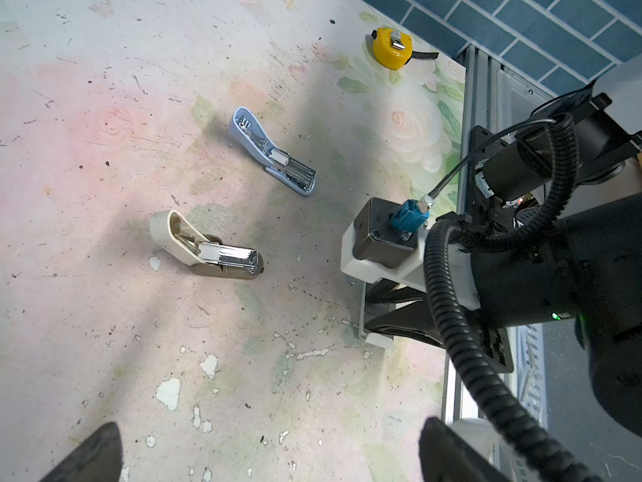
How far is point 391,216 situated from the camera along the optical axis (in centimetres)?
19.7

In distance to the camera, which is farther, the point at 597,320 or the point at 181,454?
the point at 181,454

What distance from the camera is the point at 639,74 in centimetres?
33.8

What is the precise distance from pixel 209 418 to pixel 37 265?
0.174m

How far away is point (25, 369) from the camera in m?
0.183

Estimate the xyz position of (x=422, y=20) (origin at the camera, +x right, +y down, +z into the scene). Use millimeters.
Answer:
(179, -379, 633)

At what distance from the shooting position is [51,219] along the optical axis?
22.3cm

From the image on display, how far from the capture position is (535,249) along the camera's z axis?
0.692ft

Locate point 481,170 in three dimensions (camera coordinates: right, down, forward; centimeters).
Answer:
(21.3, -8.8, 47.3)

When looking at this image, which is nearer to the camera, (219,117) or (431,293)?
(431,293)

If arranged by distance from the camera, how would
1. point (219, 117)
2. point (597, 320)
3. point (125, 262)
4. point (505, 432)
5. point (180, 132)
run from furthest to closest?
point (219, 117) > point (180, 132) > point (125, 262) > point (597, 320) > point (505, 432)

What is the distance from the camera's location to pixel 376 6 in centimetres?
62.4

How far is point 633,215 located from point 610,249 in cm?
1.8

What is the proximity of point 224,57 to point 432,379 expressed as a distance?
41.2 cm

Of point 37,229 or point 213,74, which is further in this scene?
point 213,74

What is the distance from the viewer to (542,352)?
414mm

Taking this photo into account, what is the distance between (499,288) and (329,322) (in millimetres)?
142

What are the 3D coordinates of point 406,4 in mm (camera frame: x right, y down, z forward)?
(147, -398, 616)

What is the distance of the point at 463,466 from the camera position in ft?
0.250

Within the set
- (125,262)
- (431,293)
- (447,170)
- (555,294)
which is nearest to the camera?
(431,293)

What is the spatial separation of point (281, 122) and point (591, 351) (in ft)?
1.063

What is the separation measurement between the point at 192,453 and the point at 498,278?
0.240 m

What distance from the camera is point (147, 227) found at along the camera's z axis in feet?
0.843
